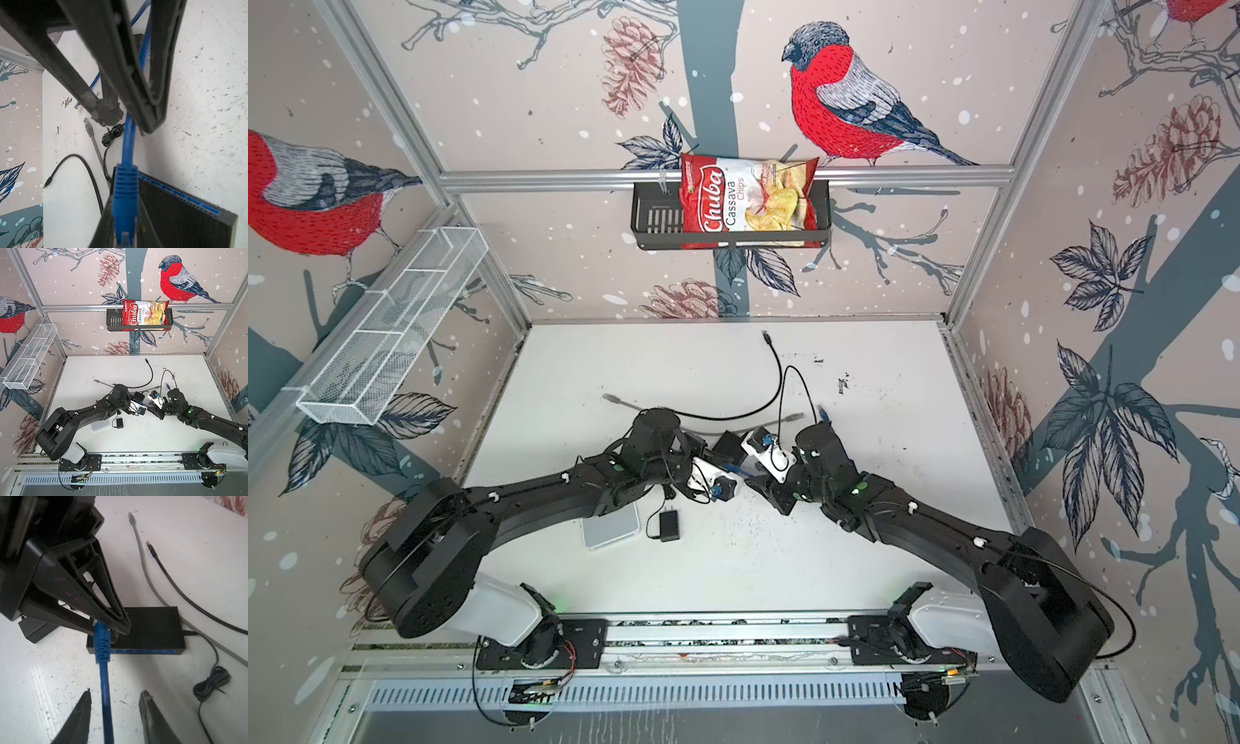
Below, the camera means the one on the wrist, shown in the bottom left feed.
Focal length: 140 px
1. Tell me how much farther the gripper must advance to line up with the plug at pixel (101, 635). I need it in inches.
1.1in.
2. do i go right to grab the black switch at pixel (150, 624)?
Yes.
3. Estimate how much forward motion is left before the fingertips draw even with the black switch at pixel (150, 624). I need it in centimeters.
12.1cm.
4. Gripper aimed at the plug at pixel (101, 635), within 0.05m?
Yes.
